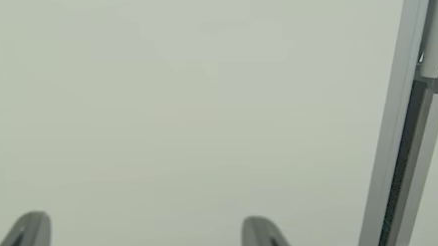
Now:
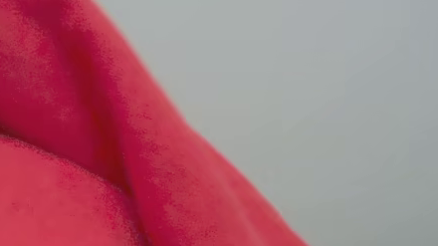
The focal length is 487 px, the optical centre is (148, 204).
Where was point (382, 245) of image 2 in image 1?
out of view
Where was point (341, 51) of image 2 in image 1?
[127, 137]
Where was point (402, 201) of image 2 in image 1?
out of view
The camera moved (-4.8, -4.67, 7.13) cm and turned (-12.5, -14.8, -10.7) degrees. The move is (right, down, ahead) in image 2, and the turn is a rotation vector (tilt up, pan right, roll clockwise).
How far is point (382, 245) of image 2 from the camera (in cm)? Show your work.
Match in image 1: out of view, so can't triangulate
Depth ≈ 65.2 cm
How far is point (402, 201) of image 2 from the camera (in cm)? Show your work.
Match in image 1: out of view, so can't triangulate
Depth ≈ 60.7 cm
